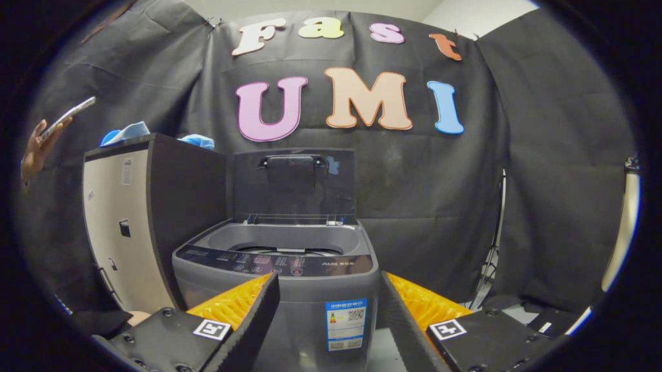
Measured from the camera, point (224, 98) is 74.2 centimeters away.
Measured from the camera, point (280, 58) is 73.0 centimeters away.
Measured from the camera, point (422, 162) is 74.7 centimeters away.
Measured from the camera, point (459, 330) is 5.6 centimeters away.
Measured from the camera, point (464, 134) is 74.9 centimeters away.
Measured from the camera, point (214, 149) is 75.5 centimeters away.
